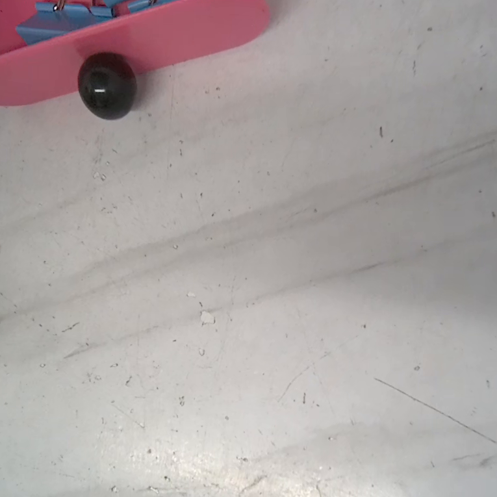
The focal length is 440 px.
I want to know how far the black knob is from the camera. [meters] Format: JSON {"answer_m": 0.223}
Give me the width of the black knob, please. [meters] Format: JSON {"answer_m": 0.029}
Please report the distance between the lens and the smaller blue clip at (50, 21). [meters] Format: JSON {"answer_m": 0.246}
How far apart are the smaller blue clip at (50, 21) and the black knob at (107, 78) in real space, point to point, in meters? Format: JSON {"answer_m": 0.060}
